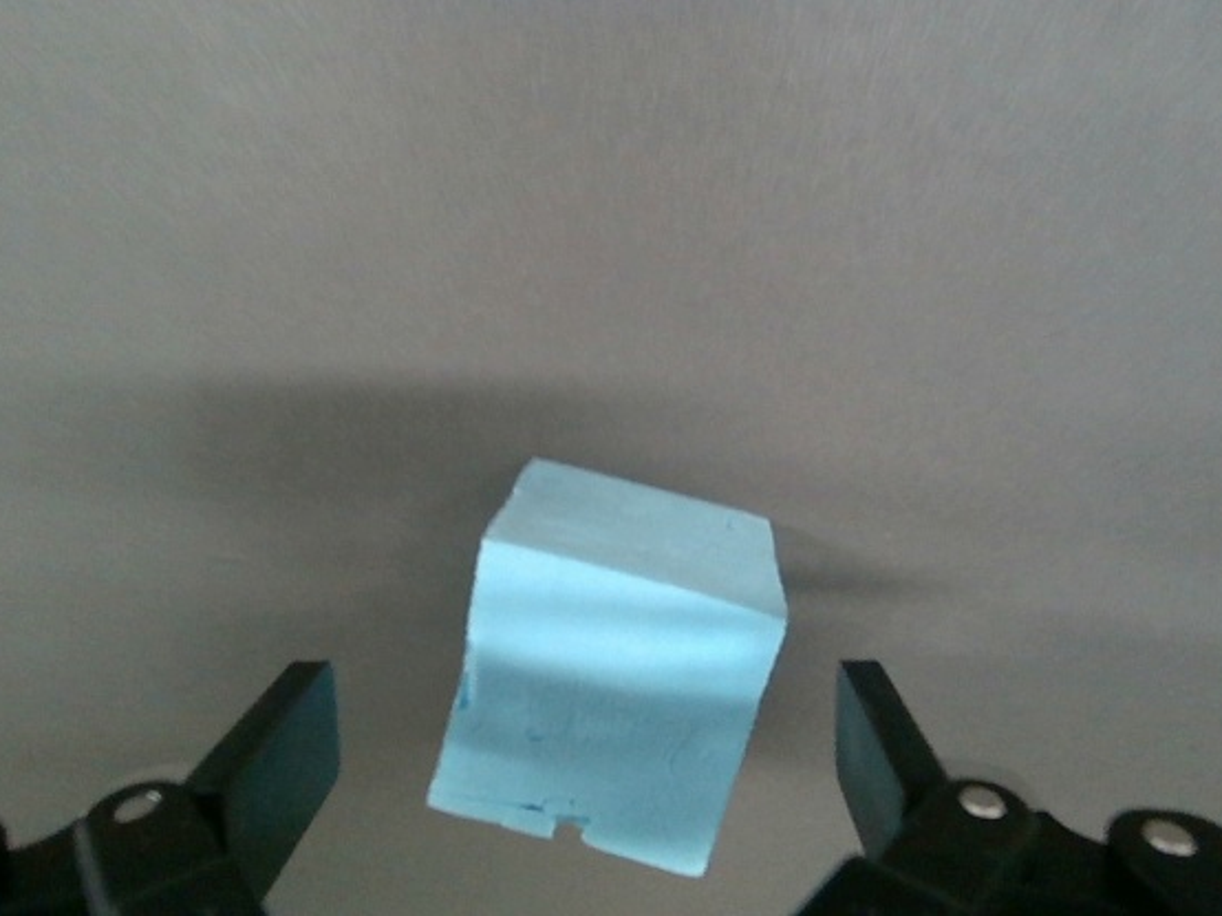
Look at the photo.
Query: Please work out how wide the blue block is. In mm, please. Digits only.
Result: 56
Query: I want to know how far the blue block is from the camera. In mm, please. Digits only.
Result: 158
